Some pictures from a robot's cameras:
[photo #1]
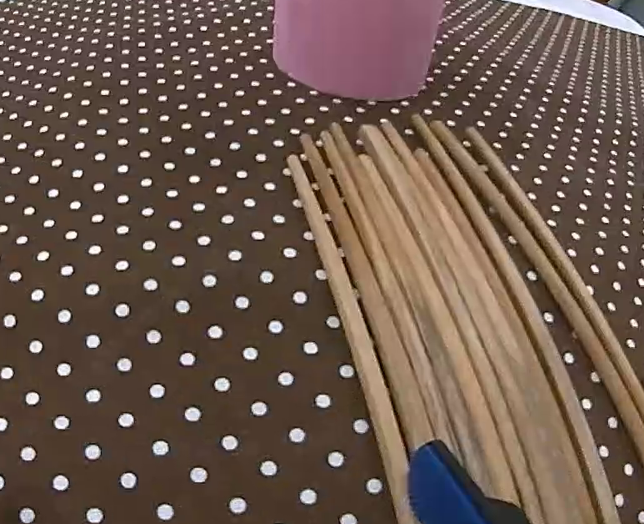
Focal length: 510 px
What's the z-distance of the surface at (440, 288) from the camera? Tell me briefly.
Its depth is about 0.156 metres.
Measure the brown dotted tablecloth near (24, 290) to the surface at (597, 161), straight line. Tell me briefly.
Straight line: 0.255 metres.
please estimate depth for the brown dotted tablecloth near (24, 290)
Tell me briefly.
Estimated at 0.132 metres.
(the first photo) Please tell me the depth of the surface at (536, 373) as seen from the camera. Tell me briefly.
The camera is 0.141 metres from the surface at (536, 373).
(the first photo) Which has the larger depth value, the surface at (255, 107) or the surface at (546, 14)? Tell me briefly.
The surface at (546, 14) lies farther out.
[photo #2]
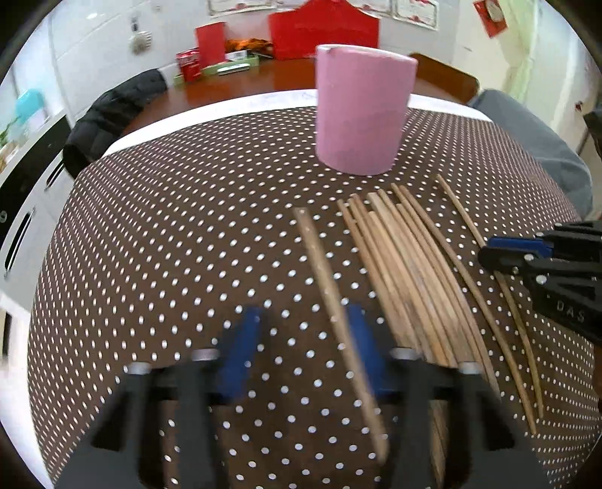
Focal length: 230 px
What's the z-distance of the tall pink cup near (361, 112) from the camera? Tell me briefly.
The camera is 0.139 metres from the tall pink cup near (361, 112).
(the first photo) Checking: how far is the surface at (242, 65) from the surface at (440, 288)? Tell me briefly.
That's roughly 0.143 metres.
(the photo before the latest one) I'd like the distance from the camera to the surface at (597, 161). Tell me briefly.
I'd say 0.230 metres.
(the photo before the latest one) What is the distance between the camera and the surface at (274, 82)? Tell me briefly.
The depth is 0.222 metres.
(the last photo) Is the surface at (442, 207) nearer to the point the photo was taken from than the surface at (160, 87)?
Yes
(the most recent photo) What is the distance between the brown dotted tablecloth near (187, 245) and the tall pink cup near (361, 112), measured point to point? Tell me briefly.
Approximately 0.154 metres.
